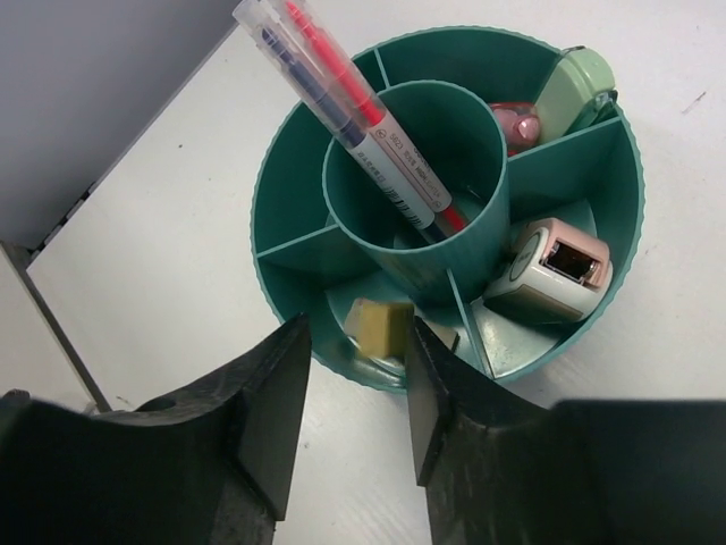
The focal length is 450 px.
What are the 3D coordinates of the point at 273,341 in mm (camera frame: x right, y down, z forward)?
(-26, 19, 115)

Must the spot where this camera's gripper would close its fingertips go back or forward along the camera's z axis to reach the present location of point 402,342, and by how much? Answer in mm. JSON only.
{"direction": "forward", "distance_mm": 27}

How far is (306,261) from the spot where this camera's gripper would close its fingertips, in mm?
57

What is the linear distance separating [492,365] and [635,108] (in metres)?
0.17

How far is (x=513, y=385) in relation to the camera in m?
0.23

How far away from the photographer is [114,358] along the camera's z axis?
0.31 meters

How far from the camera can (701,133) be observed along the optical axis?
23.3 centimetres

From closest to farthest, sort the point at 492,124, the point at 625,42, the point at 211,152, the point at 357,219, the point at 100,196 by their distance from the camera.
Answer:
the point at 492,124, the point at 357,219, the point at 625,42, the point at 211,152, the point at 100,196

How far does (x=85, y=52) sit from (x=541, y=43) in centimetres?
33.5

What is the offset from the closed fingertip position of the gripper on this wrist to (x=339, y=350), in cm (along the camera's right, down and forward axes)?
(-0.8, 1.6, 4.2)

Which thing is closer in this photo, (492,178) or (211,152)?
(492,178)

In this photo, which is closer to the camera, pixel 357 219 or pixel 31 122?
pixel 357 219

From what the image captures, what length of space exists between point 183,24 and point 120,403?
0.30m

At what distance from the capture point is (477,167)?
6.88 inches

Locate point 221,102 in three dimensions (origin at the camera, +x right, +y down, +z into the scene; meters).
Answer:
(-0.116, -0.127, 0.339)

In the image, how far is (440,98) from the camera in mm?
154

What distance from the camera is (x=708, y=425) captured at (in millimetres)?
33

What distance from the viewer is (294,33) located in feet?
0.42

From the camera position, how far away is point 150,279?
1.037 ft

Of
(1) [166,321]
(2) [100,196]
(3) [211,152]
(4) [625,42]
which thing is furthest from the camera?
(2) [100,196]

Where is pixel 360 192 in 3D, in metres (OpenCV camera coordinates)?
(-0.005, -0.030, 0.173)

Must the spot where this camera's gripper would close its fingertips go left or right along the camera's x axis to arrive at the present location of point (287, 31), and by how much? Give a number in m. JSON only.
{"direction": "left", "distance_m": 0.019}

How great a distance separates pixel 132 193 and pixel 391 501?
0.948ft

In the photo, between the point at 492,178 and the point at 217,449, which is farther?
the point at 492,178

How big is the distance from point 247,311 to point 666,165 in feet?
0.84

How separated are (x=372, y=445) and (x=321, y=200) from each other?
0.443 feet

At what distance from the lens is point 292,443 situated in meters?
0.12
